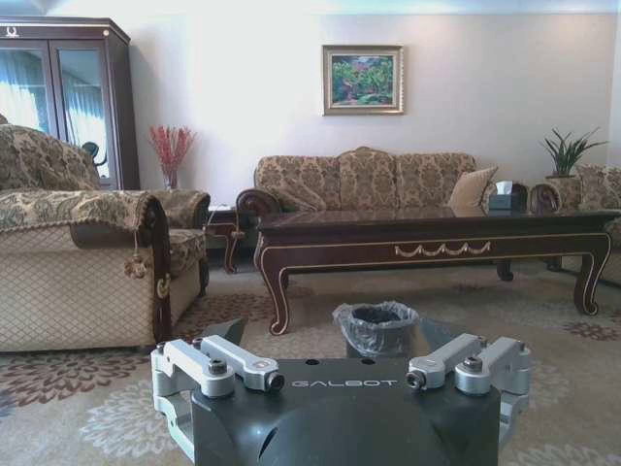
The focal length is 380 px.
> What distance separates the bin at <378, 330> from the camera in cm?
110 centimetres
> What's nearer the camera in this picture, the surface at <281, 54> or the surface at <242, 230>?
The surface at <242, 230>
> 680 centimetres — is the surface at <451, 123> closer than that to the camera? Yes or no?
Yes
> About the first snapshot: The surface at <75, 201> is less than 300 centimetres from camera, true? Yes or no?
Yes
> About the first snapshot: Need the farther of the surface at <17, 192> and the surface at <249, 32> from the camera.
The surface at <249, 32>
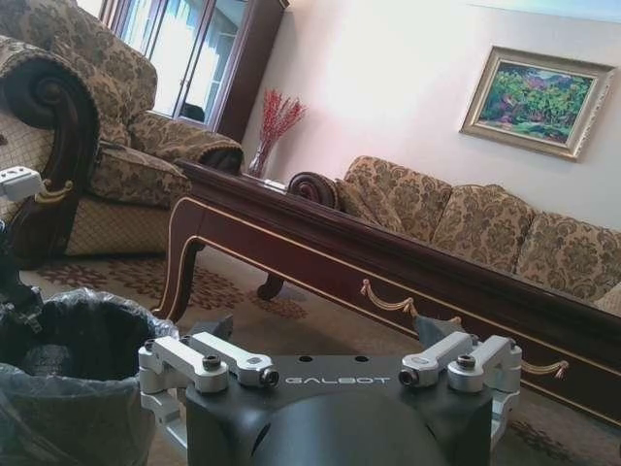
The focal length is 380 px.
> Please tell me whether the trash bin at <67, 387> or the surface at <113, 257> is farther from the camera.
The surface at <113, 257>
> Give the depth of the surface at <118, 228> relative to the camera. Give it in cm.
152 centimetres
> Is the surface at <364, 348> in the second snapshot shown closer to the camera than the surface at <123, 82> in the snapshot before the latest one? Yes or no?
Yes
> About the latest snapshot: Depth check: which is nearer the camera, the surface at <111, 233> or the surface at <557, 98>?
The surface at <111, 233>
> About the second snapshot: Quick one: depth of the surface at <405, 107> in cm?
303 centimetres
